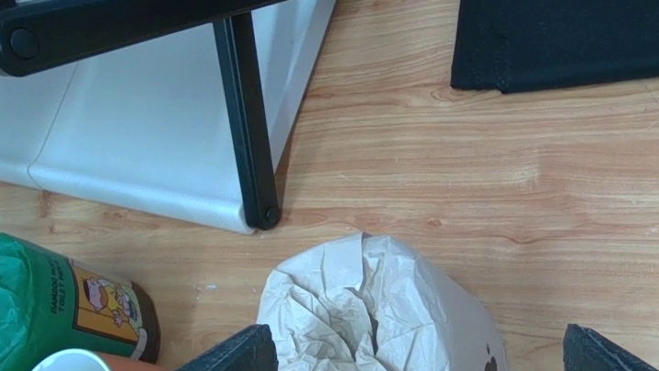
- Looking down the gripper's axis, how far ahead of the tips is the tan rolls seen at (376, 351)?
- 6.0 centimeters
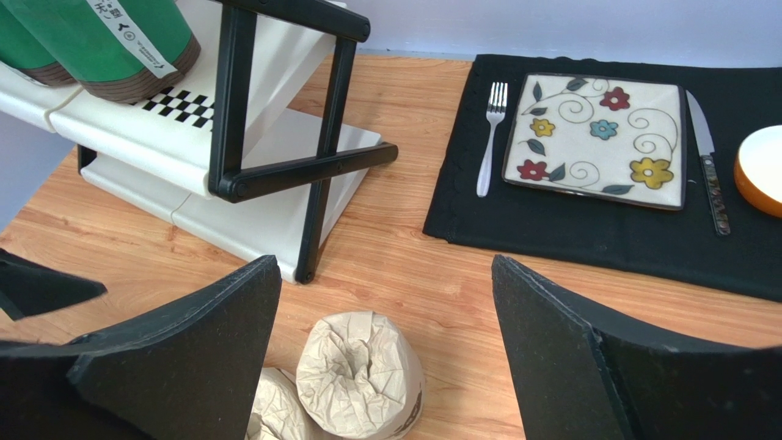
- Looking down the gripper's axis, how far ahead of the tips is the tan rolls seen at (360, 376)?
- 2.6 centimeters
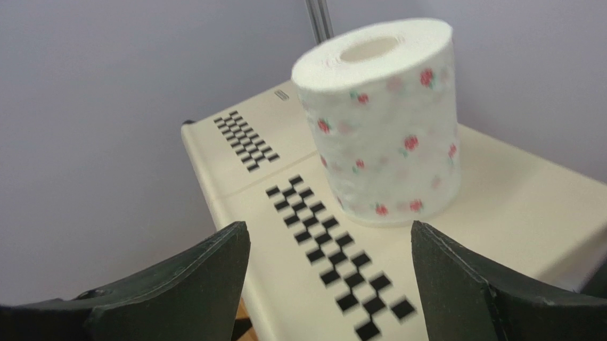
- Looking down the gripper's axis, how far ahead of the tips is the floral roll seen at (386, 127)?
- 8.2 centimeters
